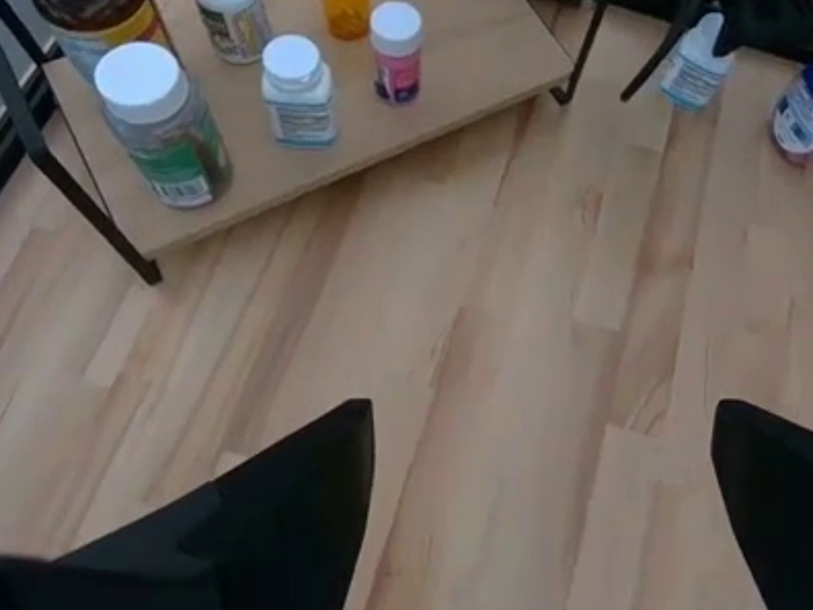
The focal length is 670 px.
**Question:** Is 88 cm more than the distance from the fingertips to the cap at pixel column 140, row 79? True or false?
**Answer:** true

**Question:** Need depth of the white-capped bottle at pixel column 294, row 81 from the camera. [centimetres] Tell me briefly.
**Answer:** The white-capped bottle at pixel column 294, row 81 sits about 46.3 cm away.

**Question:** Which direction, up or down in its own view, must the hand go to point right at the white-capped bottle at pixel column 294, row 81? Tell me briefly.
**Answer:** Move the hand up.

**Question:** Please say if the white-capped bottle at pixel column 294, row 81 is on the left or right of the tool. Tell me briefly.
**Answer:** Left, no doubt.

